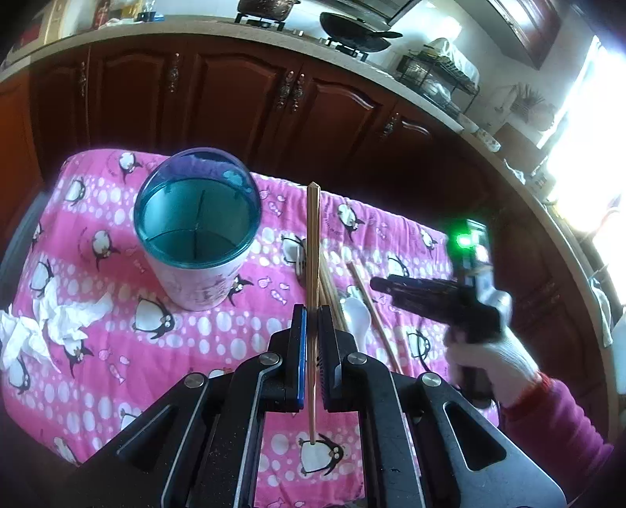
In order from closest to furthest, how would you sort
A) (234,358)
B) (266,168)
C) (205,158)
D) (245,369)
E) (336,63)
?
(245,369) < (205,158) < (234,358) < (336,63) < (266,168)

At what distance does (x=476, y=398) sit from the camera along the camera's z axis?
185 millimetres

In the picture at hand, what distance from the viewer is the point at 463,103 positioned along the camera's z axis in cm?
110.4

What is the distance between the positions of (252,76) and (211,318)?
766 millimetres

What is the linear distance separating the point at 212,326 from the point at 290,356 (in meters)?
0.203

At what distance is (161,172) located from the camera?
0.193m

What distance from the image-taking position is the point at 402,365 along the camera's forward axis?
30.4cm

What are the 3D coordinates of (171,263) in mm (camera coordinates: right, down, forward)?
(-106, 6, 164)

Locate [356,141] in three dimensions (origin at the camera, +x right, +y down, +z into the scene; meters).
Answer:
(0.192, -0.470, 0.903)

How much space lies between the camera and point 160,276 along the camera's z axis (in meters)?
0.193

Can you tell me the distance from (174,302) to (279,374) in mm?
228

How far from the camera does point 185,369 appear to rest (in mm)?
209

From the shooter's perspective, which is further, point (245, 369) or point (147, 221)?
point (147, 221)

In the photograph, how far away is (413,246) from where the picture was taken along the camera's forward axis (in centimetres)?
44.3

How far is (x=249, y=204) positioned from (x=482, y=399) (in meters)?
0.330

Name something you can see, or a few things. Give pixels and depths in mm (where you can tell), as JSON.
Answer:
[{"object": "single pale wooden chopstick", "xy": [313, 274]}, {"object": "desk", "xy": [98, 391]}, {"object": "dark red sleeve", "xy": [556, 426]}, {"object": "white knitted glove", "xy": [489, 360], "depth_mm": 166}]

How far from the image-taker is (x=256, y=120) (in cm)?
76.4

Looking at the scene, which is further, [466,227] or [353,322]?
[353,322]
